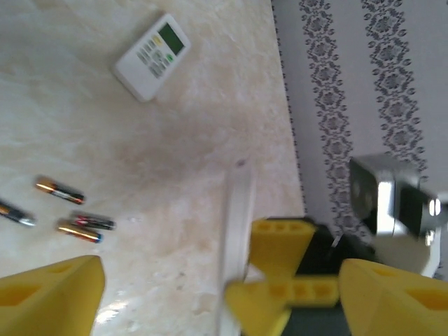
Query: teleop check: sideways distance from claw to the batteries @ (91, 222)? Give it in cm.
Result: left: 12.9 cm
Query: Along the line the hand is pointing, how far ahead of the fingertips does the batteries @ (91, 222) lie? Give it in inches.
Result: 6.0 in
